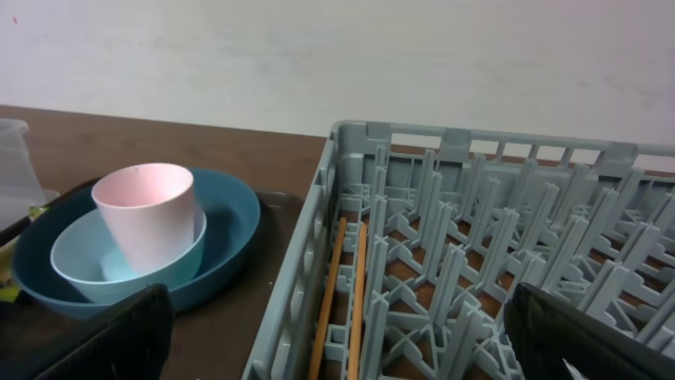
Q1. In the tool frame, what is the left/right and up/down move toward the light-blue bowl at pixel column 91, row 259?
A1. Left: 0.212 m and down: 0.107 m.

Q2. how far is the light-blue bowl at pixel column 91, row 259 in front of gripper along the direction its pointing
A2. 0.169 m.

